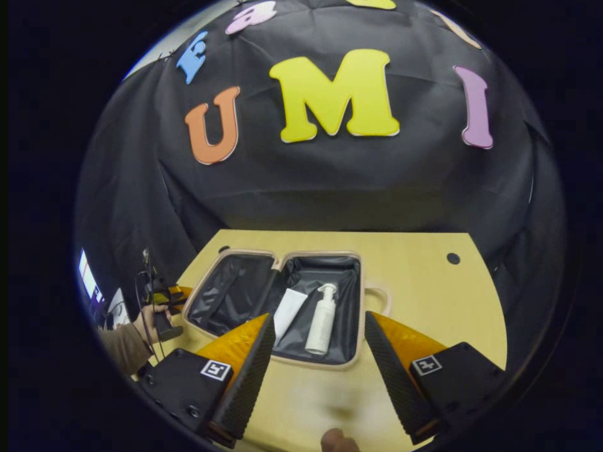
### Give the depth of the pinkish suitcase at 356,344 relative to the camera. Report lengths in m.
0.336 metres

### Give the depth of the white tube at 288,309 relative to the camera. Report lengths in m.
0.453 metres

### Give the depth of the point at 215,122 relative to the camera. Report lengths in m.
0.630 metres

